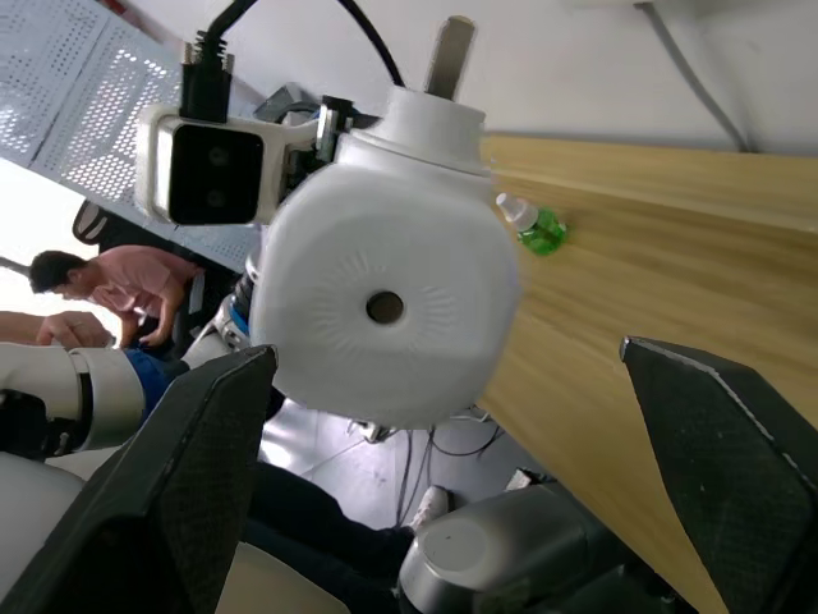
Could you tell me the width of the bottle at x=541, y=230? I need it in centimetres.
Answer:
Around 3.4 cm.
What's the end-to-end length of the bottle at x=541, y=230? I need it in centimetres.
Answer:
Around 7.6 cm.
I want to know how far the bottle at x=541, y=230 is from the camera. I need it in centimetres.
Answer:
Around 48.7 cm.
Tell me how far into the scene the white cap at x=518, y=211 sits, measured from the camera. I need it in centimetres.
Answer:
Around 47.9 cm.
